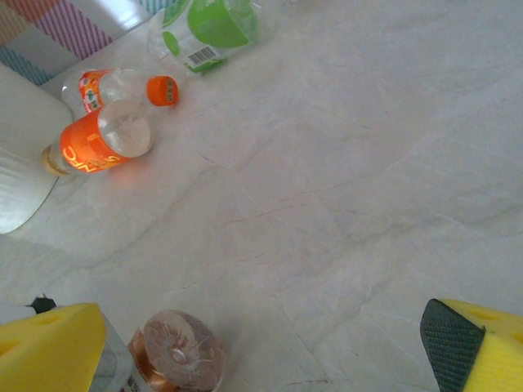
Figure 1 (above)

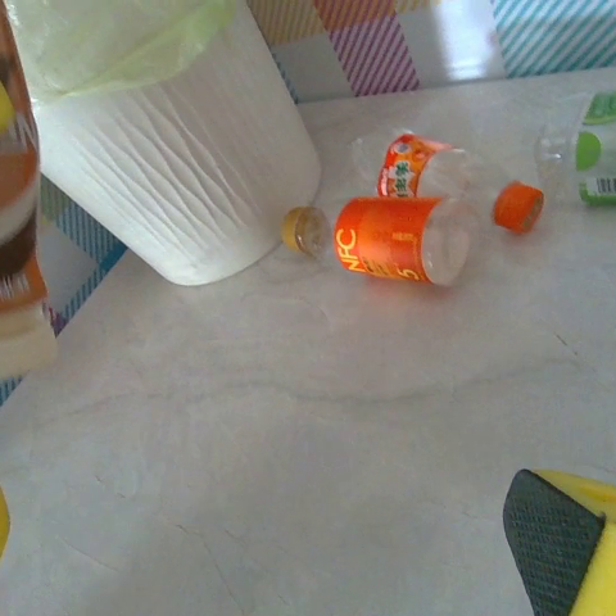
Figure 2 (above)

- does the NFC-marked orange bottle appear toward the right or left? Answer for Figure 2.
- right
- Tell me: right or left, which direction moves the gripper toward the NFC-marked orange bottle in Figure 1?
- left
